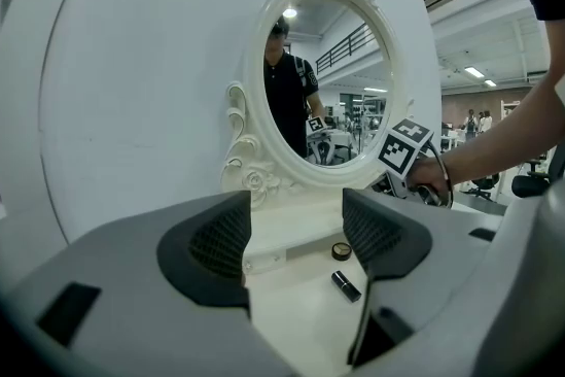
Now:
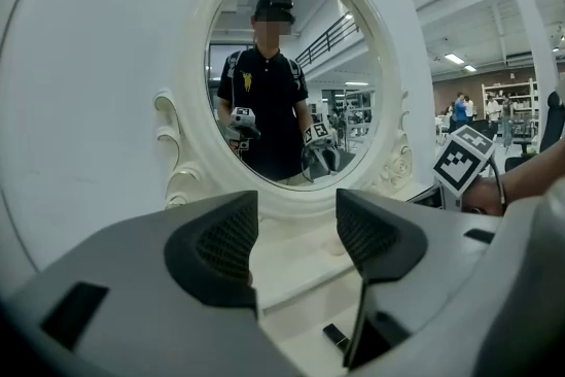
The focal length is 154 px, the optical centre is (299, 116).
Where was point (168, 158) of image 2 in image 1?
[232, 130]
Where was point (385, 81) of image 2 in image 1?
[395, 89]
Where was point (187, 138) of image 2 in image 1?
[251, 117]
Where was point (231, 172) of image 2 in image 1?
[279, 144]
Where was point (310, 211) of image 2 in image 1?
[331, 182]
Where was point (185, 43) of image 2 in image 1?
[252, 50]
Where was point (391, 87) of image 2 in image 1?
[399, 93]
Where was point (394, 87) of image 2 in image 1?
[402, 93]
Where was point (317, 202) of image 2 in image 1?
[337, 175]
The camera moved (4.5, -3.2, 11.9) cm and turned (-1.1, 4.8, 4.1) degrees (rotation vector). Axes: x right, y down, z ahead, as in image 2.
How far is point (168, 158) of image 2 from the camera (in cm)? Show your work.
In image 1: (232, 130)
Lens distortion: too large to triangulate
Depth: about 22.1 cm
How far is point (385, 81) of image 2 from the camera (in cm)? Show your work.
In image 1: (395, 89)
Lens distortion: too large to triangulate
Depth: about 43.0 cm
